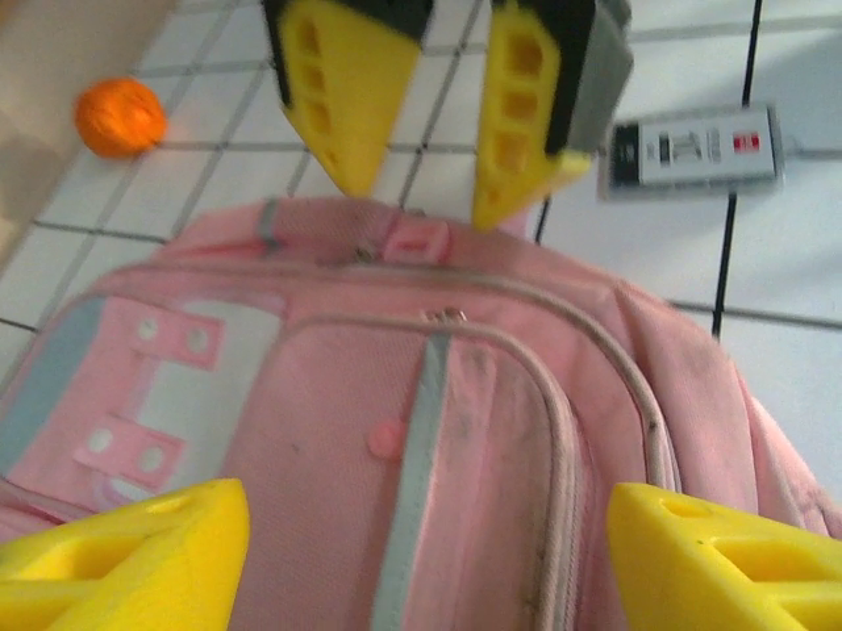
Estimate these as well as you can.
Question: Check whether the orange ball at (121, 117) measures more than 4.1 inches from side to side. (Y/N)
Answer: N

